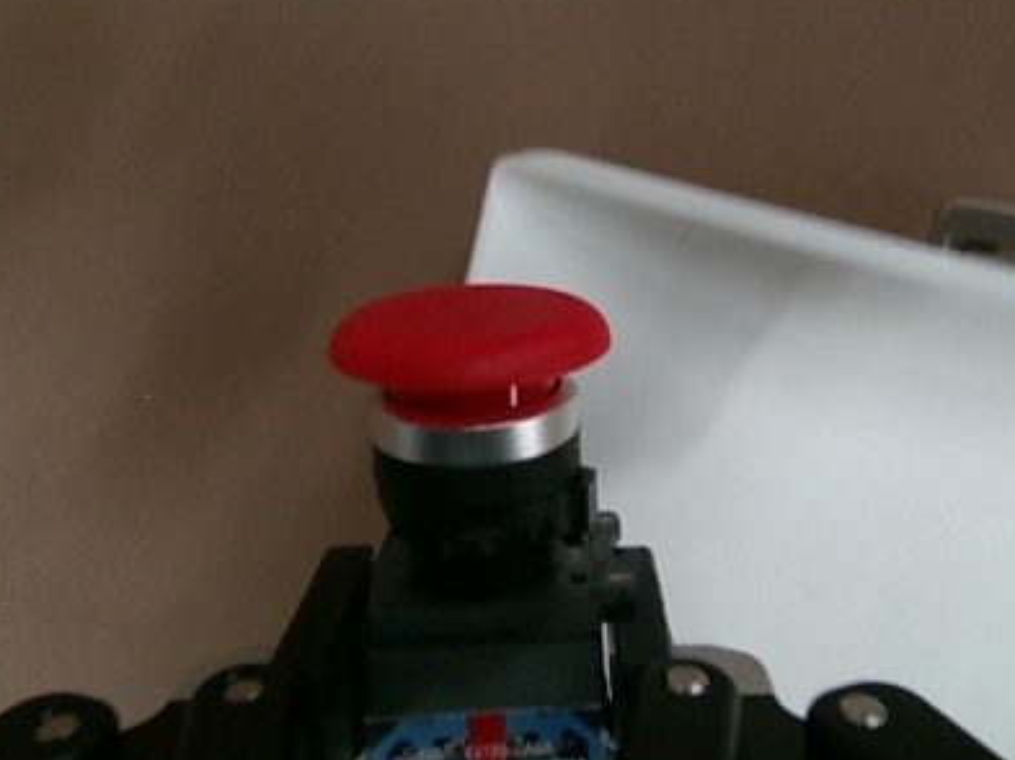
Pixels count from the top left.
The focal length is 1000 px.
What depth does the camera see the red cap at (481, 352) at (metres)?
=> ~0.128 metres
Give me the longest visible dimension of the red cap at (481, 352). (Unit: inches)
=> ~1.4 inches
